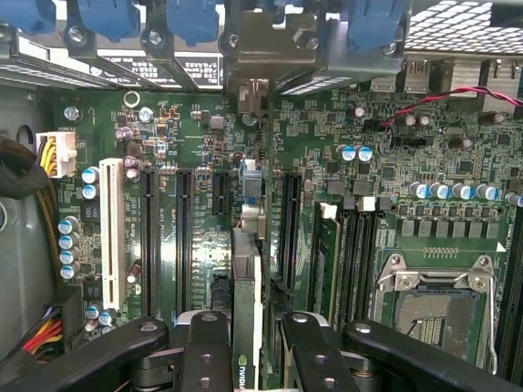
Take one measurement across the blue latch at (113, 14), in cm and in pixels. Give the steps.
Physical size ≈ 1.3 cm
Opposite edges: (80, 14), (138, 14)
Size in the image = 138 - 80 = 58 px
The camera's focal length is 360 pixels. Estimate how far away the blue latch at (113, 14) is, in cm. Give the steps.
Distance from the camera = focal length × physical size / size in the image = 360 × 1.3 / 58 = 8.1 cm
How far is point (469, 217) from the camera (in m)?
0.215
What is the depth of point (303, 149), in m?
0.207
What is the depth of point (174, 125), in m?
0.203
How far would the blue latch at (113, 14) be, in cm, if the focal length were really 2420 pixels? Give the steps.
Distance from the camera = focal length × physical size / size in the image = 2420 × 1.3 / 58 = 54.2 cm
